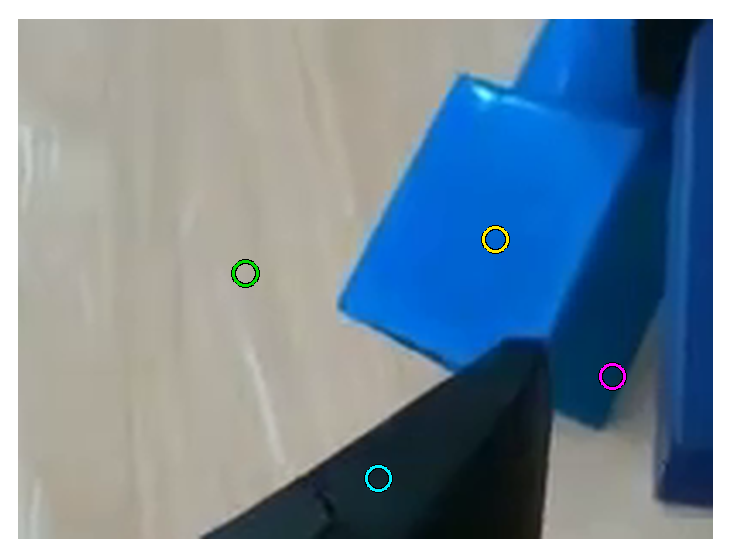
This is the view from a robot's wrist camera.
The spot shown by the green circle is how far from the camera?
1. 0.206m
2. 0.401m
1

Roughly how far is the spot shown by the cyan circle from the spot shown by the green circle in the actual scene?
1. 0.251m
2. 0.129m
2

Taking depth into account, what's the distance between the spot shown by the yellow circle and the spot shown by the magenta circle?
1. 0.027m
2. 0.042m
1

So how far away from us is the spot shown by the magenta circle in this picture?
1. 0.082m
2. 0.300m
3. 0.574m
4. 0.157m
4

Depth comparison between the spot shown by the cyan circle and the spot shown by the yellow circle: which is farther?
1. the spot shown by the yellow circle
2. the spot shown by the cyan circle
1

